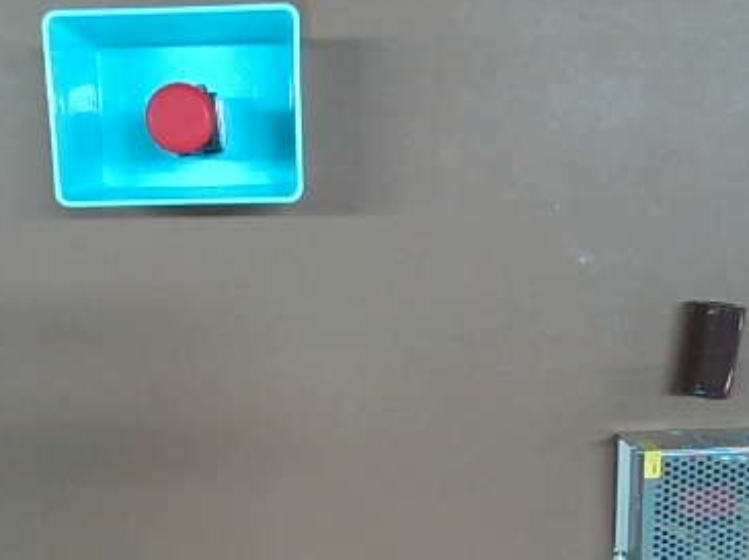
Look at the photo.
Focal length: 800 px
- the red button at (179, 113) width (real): 0.037 meters
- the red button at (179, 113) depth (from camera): 0.440 meters
